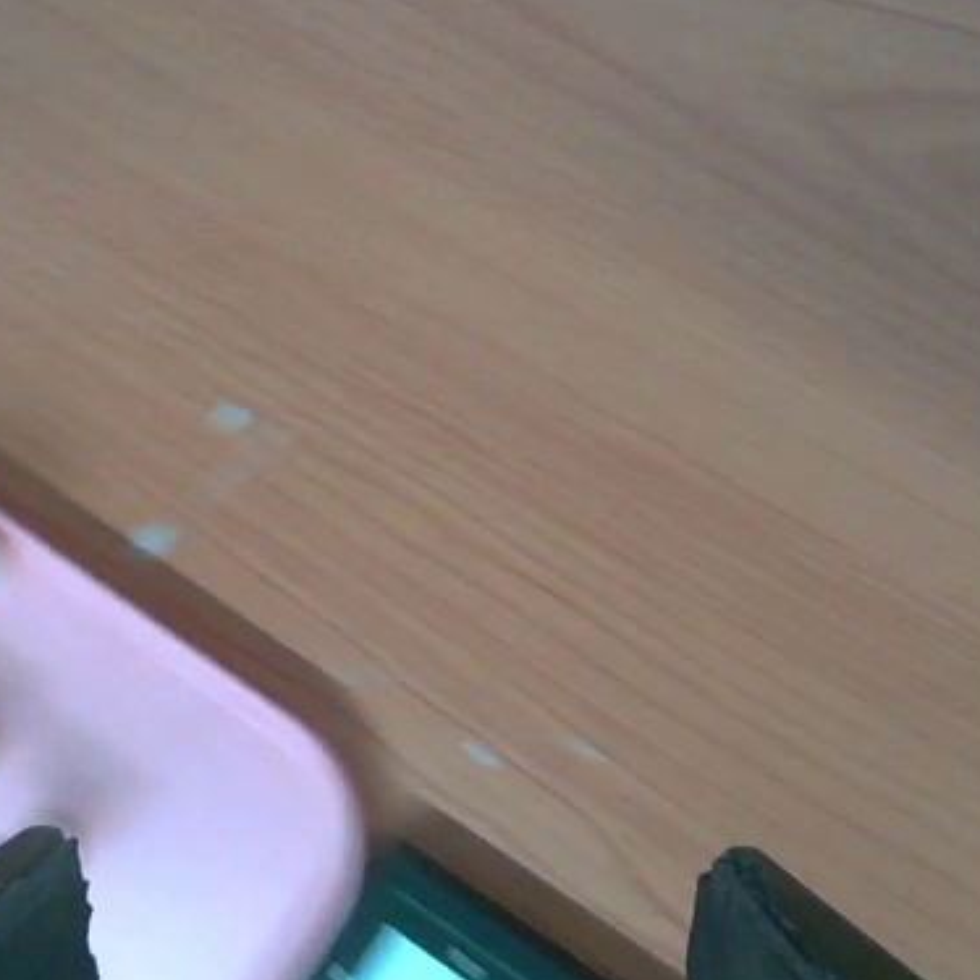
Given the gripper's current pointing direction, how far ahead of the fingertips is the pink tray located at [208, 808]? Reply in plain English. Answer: The forward offset of the pink tray located at [208, 808] from the gripper's fingertips along the tool axis is 0.130m.
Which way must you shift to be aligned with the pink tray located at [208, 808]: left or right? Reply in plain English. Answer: Horizontally, the pink tray located at [208, 808] is offset from the gripper to the left.
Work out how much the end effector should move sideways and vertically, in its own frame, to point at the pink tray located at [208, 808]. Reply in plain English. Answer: The in-plane displacement from the gripper axis to the pink tray located at [208, 808] amounts to 0.048m left and 0.102m down.
